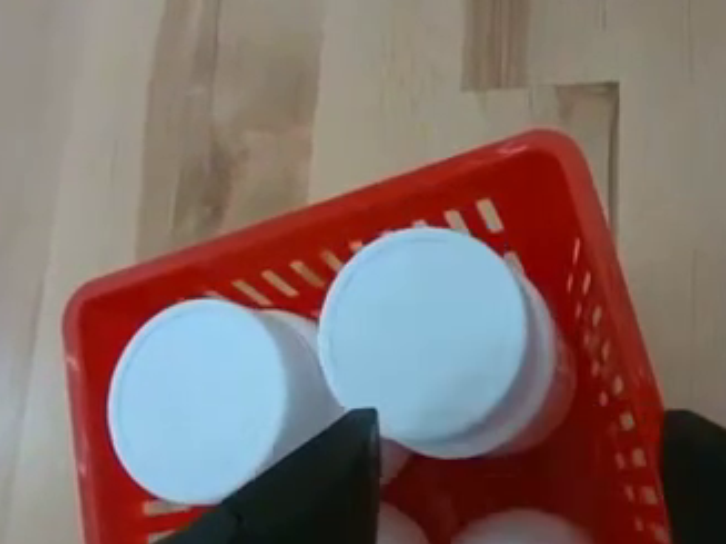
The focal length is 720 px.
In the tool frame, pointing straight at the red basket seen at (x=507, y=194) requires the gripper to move up.
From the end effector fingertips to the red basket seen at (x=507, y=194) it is 2.2 in.
